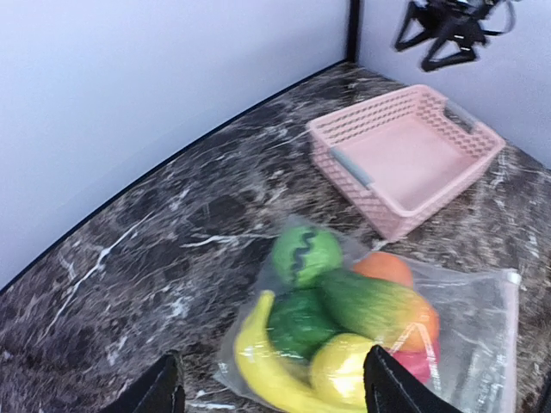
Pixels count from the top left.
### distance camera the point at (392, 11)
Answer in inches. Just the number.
23.7

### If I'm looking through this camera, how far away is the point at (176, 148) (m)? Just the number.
0.554

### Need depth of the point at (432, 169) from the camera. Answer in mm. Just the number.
461

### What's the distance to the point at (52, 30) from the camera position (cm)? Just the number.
27.4

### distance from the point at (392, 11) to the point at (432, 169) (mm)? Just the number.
465

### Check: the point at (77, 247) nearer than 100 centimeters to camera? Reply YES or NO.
YES

